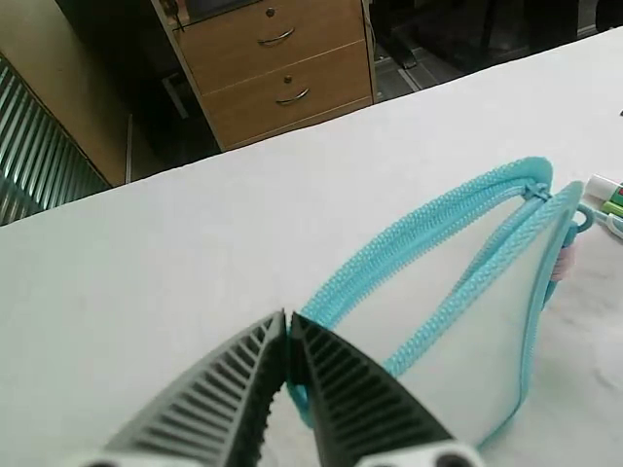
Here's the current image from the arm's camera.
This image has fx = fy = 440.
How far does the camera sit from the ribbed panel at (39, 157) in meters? approximately 1.20 m
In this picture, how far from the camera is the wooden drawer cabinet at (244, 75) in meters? approximately 1.57 m
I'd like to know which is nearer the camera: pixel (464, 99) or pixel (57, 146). pixel (464, 99)
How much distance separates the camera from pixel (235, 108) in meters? approximately 1.66 m
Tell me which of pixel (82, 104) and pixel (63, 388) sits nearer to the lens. pixel (63, 388)
